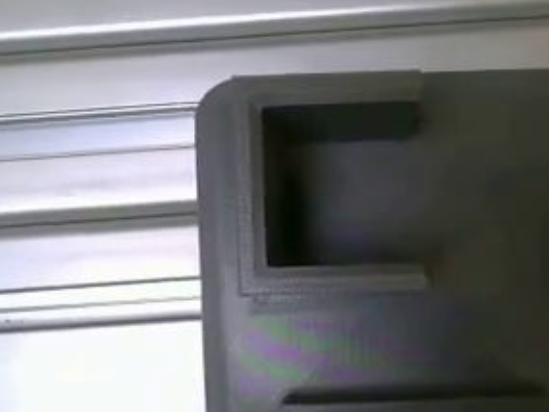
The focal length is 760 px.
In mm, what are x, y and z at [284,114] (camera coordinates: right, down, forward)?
(2, -16, 138)

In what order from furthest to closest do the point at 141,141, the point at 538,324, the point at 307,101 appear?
the point at 141,141, the point at 538,324, the point at 307,101

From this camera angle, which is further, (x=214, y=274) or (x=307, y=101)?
(x=214, y=274)

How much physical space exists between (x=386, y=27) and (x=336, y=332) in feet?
0.23

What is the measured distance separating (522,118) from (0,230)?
12.0 cm

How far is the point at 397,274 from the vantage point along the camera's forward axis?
126 millimetres

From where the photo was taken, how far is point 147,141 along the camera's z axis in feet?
0.59

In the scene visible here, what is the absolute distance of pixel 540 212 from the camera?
0.531ft

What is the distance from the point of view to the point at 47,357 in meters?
0.18

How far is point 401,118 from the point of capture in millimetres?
144

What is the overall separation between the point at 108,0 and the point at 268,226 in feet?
0.25

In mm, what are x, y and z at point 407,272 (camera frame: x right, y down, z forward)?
(22, 11, 126)

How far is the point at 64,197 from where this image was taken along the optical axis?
180 mm

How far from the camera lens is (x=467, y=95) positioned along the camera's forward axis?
16.7cm

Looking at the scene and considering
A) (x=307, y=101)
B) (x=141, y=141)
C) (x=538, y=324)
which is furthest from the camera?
(x=141, y=141)

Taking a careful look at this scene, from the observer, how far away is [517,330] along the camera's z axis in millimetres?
160

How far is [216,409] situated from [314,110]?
71mm

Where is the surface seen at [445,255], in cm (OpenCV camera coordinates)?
(3.8, 1.1, 16.3)

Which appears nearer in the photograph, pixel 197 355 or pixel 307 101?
pixel 307 101

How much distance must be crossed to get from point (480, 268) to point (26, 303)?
0.10 metres

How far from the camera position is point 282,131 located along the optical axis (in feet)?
0.51

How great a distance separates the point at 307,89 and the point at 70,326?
0.278 ft

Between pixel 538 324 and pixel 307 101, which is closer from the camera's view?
pixel 307 101
